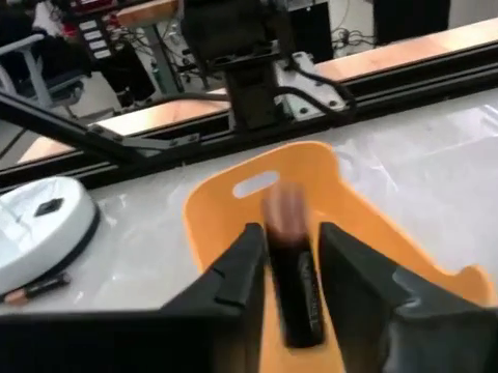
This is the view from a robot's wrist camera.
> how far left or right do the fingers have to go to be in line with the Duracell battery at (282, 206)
Left: 4 mm
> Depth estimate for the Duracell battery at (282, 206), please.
110 mm
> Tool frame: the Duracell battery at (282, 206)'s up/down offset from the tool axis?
Up: 11 mm
